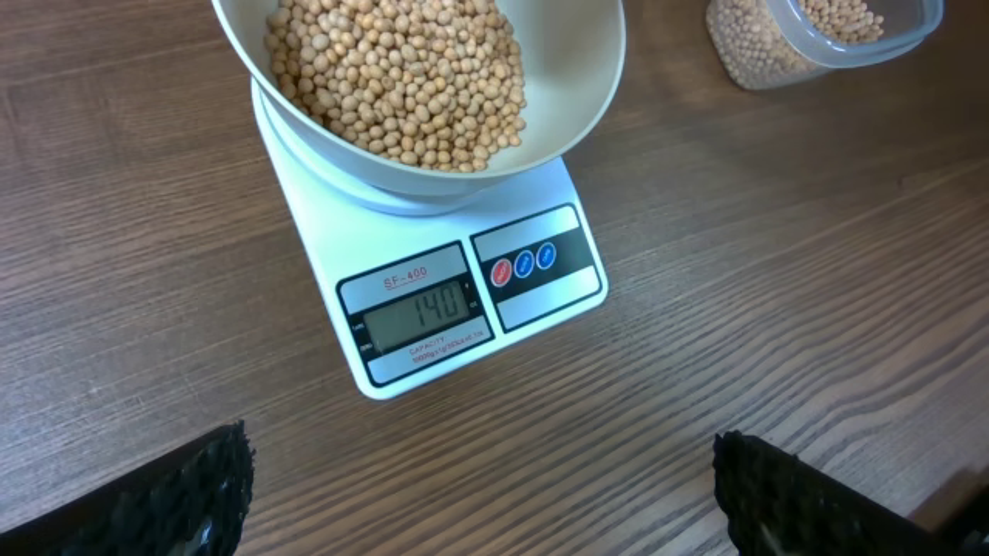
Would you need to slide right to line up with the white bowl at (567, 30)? yes
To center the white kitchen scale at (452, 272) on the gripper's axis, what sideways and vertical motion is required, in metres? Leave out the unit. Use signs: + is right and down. [-0.023, 0.040]
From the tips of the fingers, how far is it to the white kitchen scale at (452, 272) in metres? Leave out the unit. 0.172
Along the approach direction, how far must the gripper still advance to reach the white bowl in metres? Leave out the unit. 0.210
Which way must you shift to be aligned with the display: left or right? left
